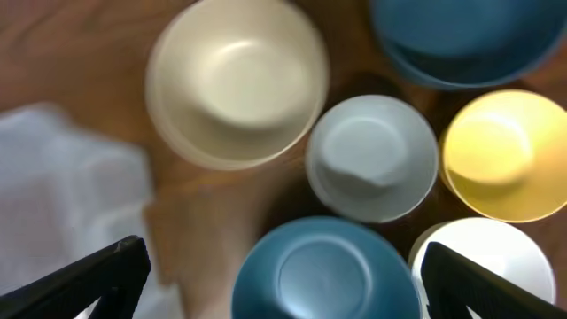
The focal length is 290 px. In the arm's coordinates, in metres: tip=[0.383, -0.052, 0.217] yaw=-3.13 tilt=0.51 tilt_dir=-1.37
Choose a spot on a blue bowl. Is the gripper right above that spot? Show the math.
Blue bowl: pixel (323, 271)
Going straight down, the gripper lands at: (304, 205)
Error right in the image ≈ 0.021 m
Error up in the image ≈ -0.072 m
Image right, in the arm's axes = (cos(yaw), sin(yaw)) = (cos(-3.13), sin(-3.13)) = (-1.000, -0.012)
Image up, in the arm's axes = (-sin(yaw), cos(yaw)) = (0.012, -1.000)
Move = error right × image right + error up × image up = 0.021 × (-1.000, -0.012) + (-0.072) × (0.012, -1.000) = (-0.022, 0.072) m
New position = tip + move = (0.383, -0.052) + (-0.022, 0.072) = (0.361, 0.020) m
Distance to move = √((-0.022)² + 0.072²) = 0.075 m
Lined up (within 0.02 m)? 0.075 ≥ 0.02, so no
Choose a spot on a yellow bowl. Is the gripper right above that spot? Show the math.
Yellow bowl: pixel (505, 155)
Going straight down, the gripper lands at: (304, 205)
Error right in the image ≈ 0.210 m
Error up in the image ≈ 0.054 m
Image right, in the arm's axes = (cos(yaw), sin(yaw)) = (cos(-3.13), sin(-3.13)) = (-1.000, -0.012)
Image up, in the arm's axes = (-sin(yaw), cos(yaw)) = (0.012, -1.000)
Move = error right × image right + error up × image up = 0.210 × (-1.000, -0.012) + 0.054 × (0.012, -1.000) = (-0.209, -0.057) m
New position = tip + move = (0.383, -0.052) + (-0.209, -0.057) = (0.174, -0.109) m
Distance to move = √((-0.209)² + (-0.057)²) = 0.217 m
Lined up (within 0.02 m)? 0.217 ≥ 0.02, so no
